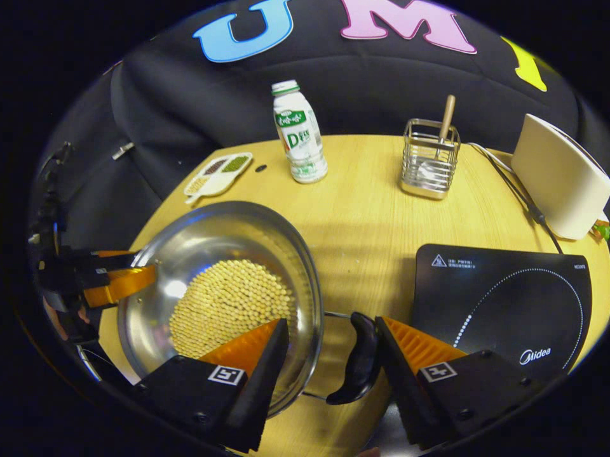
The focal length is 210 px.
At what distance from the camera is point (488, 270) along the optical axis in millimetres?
124

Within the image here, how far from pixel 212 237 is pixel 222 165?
0.988 ft

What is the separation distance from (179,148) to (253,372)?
817 millimetres

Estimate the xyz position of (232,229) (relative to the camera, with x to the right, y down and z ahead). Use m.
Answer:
(-0.088, 0.001, 0.239)

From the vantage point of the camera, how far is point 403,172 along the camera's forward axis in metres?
0.26

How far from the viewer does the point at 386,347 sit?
0.311ft

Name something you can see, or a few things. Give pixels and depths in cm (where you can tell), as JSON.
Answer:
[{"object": "white bottle", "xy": [299, 133], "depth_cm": 27.2}, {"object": "wire holder", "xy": [429, 162]}, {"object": "white box", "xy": [560, 178]}, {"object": "cooktop", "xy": [502, 311]}]

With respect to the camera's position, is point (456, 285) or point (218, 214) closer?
point (456, 285)

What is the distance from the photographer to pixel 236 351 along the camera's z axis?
9.0 centimetres

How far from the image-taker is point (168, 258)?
0.24 meters

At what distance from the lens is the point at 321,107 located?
52.5cm

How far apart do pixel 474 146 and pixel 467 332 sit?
49.9 centimetres

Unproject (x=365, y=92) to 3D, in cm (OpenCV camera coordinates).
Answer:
(15.4, -44.4, 44.4)

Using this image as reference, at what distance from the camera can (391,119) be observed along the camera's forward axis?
48.8cm

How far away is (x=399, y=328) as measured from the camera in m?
0.11

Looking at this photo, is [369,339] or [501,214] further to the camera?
[501,214]

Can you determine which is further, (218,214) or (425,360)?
(218,214)

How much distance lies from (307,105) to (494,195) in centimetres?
34.7
